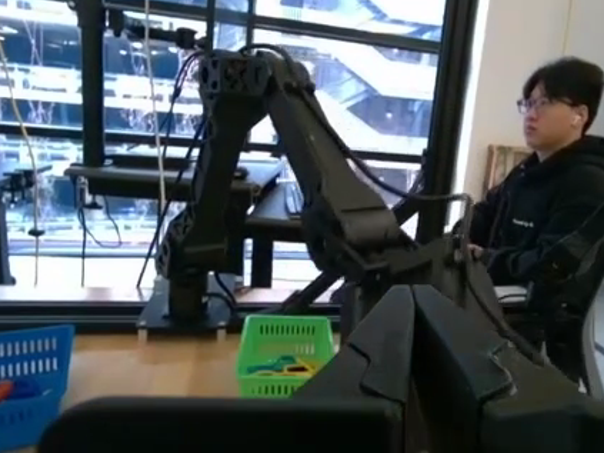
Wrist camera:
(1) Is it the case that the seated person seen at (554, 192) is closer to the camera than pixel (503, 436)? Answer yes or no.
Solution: No.
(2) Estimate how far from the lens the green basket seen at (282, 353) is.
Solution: 64.5 centimeters.
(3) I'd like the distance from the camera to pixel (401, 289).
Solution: 10.1 centimeters.
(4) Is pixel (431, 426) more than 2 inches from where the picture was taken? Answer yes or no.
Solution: Yes.
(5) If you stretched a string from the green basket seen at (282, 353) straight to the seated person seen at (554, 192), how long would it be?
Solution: 90.4 centimeters.
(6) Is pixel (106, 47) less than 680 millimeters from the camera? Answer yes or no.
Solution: No.
